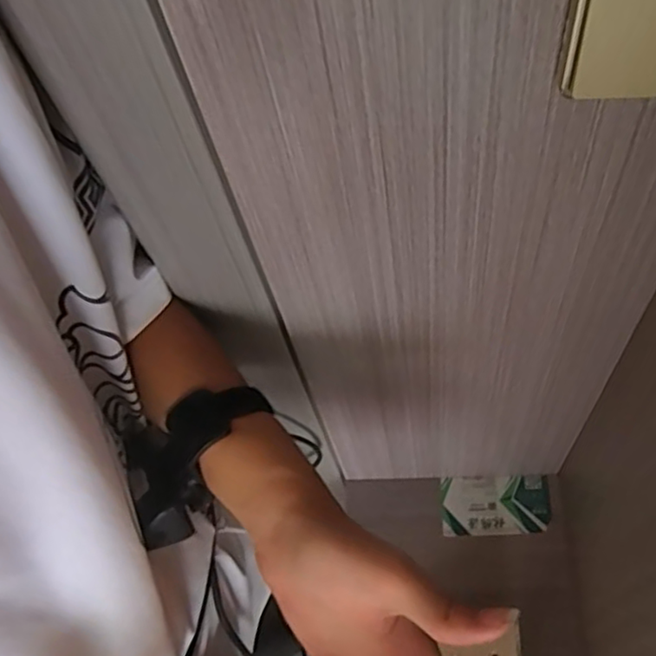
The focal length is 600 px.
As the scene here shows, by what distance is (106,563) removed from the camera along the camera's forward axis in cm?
31.1

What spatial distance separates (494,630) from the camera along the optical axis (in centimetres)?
26.1

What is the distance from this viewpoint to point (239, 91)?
0.848 ft

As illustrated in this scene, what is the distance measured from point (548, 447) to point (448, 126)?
1.414 ft

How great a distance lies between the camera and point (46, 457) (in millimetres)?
276

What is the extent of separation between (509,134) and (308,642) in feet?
0.937

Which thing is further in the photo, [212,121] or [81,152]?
[81,152]

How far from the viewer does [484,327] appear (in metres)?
0.396

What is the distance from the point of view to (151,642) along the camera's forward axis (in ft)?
1.122

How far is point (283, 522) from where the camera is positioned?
0.320 metres

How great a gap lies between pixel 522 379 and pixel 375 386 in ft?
0.383

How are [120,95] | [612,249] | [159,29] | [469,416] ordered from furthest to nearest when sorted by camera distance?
1. [469,416]
2. [612,249]
3. [120,95]
4. [159,29]

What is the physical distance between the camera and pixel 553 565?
60.7 centimetres

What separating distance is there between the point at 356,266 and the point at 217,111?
0.118 meters

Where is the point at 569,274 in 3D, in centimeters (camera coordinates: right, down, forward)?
(14.4, -3.2, 33.6)

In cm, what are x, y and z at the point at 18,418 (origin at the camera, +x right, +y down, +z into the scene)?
(-11.9, 3.6, 26.1)

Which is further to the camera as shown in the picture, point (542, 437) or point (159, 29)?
point (542, 437)

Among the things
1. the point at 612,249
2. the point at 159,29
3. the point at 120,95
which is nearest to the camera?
the point at 159,29

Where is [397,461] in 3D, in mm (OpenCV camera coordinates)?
(75, 137, 609)

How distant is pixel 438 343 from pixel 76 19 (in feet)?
0.890

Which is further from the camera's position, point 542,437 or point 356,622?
point 542,437

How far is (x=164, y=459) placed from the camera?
14.70 inches

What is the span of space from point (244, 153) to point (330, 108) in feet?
0.161
